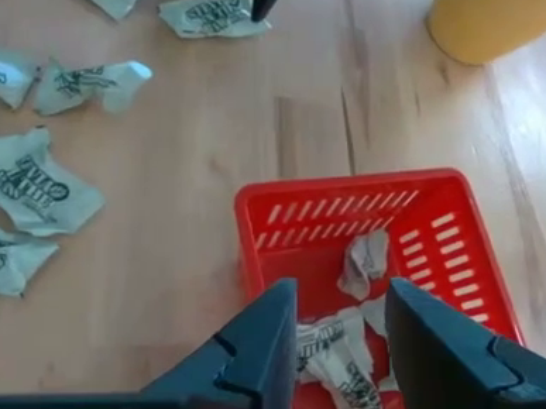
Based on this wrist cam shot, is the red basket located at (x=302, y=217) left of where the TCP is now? Yes
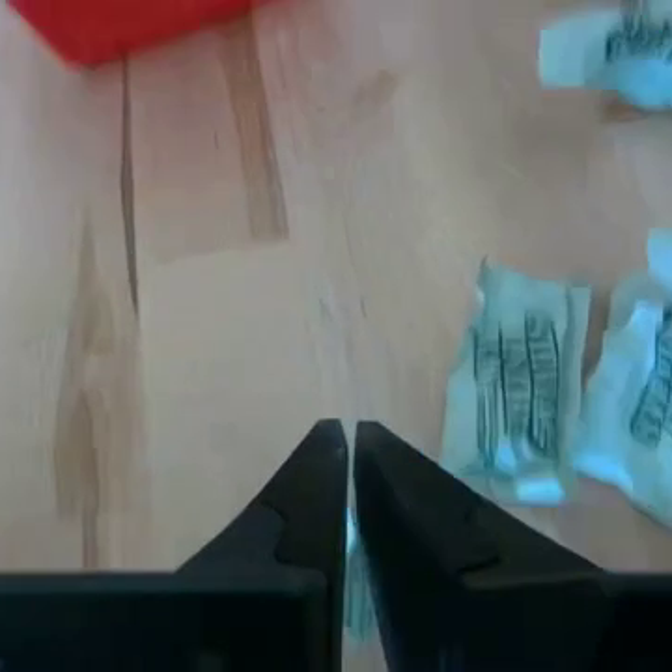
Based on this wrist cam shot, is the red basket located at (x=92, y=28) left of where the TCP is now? Yes
